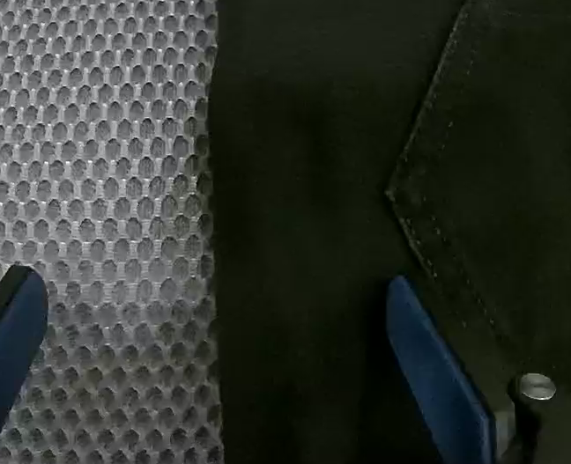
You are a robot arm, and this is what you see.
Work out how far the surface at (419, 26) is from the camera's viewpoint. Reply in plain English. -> In camera coordinates, the surface at (419, 26) has a depth of 13.6 centimetres.
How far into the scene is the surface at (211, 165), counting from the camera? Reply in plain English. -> The camera is separated from the surface at (211, 165) by 13.1 centimetres.
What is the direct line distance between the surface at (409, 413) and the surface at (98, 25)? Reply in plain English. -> The vector from the surface at (409, 413) to the surface at (98, 25) has a length of 12.9 centimetres.
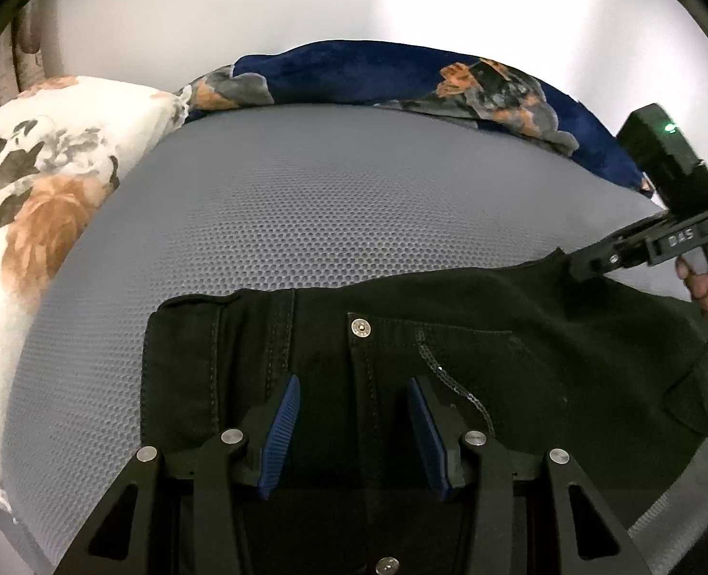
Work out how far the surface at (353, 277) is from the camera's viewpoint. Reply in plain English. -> In camera coordinates, the surface at (353, 277) has a depth of 19.7 centimetres.
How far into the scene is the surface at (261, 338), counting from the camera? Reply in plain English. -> The camera is separated from the surface at (261, 338) by 13.5 centimetres.
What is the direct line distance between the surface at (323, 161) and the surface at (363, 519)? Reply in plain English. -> The vector from the surface at (323, 161) to the surface at (363, 519) has a length of 29.9 centimetres.
